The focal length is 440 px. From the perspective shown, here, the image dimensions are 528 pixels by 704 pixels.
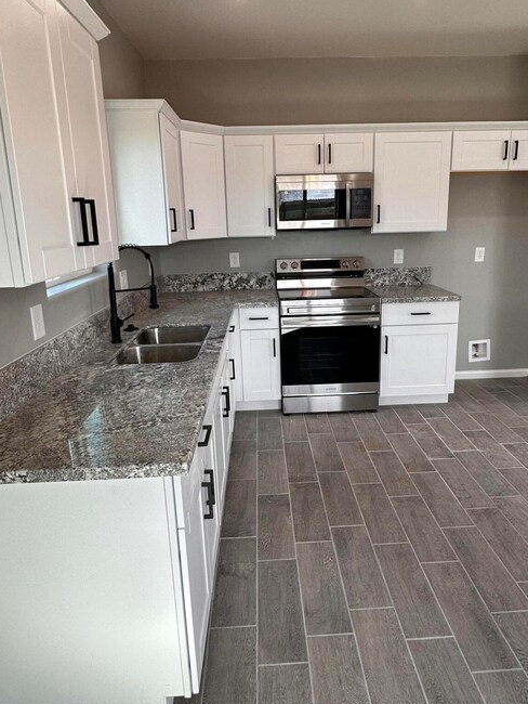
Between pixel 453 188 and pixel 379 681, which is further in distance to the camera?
pixel 453 188

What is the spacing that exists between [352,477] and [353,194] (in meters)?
2.01

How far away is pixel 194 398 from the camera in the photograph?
1524 mm

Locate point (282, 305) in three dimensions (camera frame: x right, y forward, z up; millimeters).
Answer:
(142, 3160, 344)

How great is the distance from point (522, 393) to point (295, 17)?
3346 millimetres

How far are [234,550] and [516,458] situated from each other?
1.86 meters

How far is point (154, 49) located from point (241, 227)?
143 centimetres

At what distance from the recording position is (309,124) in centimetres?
339

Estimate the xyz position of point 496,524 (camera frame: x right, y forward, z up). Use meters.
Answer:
(1.15, 2.18, -0.84)

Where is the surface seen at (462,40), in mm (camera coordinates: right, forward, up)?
(1446, 2964, 2267)

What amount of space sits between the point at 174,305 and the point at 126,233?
2.18ft

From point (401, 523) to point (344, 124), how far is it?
2.84 meters

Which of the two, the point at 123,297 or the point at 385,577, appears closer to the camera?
the point at 385,577

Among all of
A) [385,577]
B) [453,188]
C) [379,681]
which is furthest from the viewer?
[453,188]

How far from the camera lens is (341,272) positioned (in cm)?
364

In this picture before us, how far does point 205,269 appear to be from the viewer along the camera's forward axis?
3.70 m

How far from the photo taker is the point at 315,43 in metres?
3.01

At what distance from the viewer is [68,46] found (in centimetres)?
133

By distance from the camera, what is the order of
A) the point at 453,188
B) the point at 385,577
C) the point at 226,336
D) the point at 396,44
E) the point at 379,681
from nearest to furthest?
1. the point at 379,681
2. the point at 385,577
3. the point at 226,336
4. the point at 396,44
5. the point at 453,188

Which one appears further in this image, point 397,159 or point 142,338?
point 397,159

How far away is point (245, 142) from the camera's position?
125 inches

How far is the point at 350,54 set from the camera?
3.23 metres

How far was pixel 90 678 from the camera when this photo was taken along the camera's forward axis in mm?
1349
